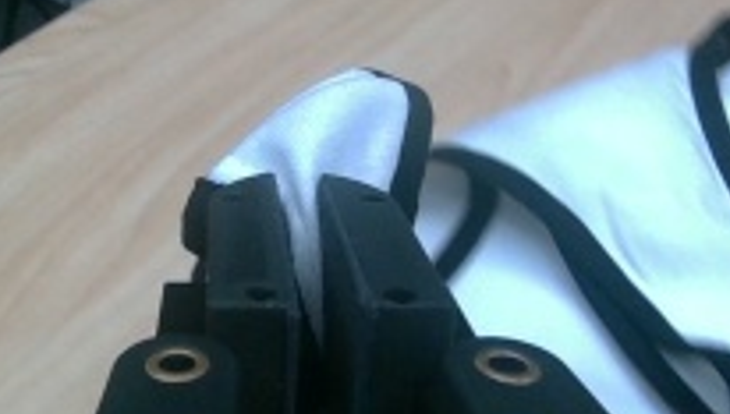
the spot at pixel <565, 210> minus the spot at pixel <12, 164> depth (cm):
-4
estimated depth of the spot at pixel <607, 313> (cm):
23
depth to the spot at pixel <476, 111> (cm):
30
